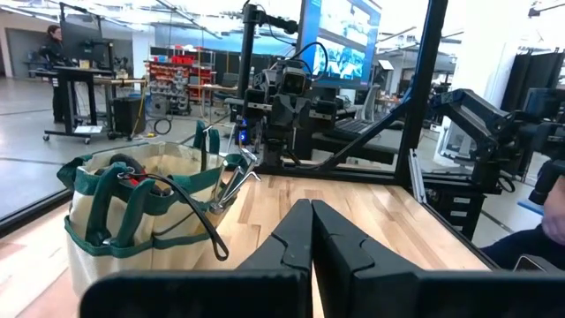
**Question:** Between pixel (42, 182) and the person at (58, 44), which is nearer the lens?
**Answer:** pixel (42, 182)

**Question:** What is the Euclidean distance between the bag at (146, 221) and the person at (58, 44), in mm? Just the number.
**Answer:** 4638

**Question:** Find the depth of the bag at (146, 221). Report lengths in mm. Just the number.
**Answer:** 244

**Question:** Pixel (265, 137) vs pixel (511, 72): is the first one farther from the camera? (Y/N)
**Answer:** N

**Question:** how much farther is pixel (496, 49) compared to pixel (454, 237)
Report lengths in mm. Just the number.
**Answer:** 2389

